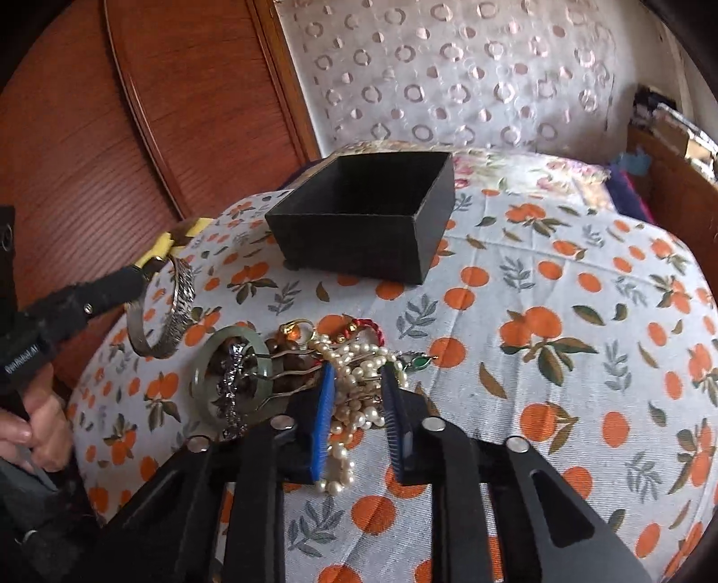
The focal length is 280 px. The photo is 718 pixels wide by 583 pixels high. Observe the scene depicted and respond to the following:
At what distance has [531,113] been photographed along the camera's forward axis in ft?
4.10

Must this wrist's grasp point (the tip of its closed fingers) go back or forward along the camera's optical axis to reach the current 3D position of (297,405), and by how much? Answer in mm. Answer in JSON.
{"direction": "back", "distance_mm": 41}

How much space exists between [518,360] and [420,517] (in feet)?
0.32

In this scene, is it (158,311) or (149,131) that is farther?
(149,131)

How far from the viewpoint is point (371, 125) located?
6.003 ft

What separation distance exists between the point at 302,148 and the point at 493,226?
1.31 m

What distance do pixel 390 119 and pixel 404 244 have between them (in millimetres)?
2080

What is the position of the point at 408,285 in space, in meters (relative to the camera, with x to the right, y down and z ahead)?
(0.036, -0.012, 0.196)

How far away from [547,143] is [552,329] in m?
2.04

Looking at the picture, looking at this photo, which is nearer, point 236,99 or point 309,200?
point 309,200

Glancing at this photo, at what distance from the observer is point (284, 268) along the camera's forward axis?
0.821ft

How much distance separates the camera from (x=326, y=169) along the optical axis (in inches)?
10.32

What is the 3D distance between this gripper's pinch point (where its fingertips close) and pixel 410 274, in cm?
8.7

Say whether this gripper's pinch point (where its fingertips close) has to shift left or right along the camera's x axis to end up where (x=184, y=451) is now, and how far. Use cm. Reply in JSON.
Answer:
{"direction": "left", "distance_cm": 5.1}

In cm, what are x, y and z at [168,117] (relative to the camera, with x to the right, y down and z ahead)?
(-62.5, -61.4, 59.5)

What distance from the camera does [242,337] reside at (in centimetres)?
16.3

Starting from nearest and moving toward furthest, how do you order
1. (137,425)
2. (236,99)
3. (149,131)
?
(137,425)
(149,131)
(236,99)

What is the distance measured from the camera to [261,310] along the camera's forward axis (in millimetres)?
218

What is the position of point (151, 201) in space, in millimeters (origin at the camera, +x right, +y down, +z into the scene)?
(-674, -332, 672)

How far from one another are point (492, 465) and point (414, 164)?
254 millimetres

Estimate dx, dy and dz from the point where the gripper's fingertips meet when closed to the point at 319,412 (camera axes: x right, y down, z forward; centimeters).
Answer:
(-1.3, -0.1, -4.4)

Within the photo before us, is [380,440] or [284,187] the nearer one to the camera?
[380,440]

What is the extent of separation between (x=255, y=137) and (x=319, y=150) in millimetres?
1351

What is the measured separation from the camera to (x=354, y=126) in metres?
1.89

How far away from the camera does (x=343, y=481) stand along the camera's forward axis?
0.11 meters

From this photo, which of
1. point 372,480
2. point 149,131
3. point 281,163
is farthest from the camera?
point 281,163

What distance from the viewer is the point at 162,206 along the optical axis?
0.71m
